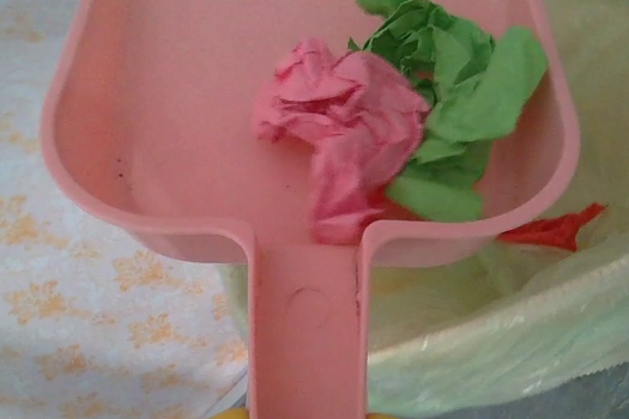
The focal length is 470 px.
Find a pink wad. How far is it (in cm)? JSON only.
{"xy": [342, 121], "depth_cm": 12.9}
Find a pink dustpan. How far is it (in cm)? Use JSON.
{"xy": [169, 85], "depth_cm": 14.9}
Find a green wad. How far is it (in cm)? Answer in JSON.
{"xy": [455, 78], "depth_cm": 13.2}
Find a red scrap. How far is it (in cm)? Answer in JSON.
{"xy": [551, 228], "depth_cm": 34.3}
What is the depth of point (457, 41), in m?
0.13
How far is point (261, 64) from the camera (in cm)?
15.2
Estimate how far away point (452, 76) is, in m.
0.13
